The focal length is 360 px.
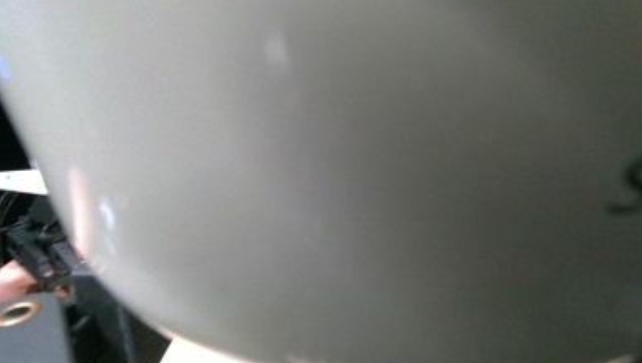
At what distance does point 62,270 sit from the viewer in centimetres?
33.3

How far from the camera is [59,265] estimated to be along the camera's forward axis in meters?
0.335

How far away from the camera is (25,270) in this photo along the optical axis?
34.2cm

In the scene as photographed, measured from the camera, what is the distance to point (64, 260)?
1.109ft
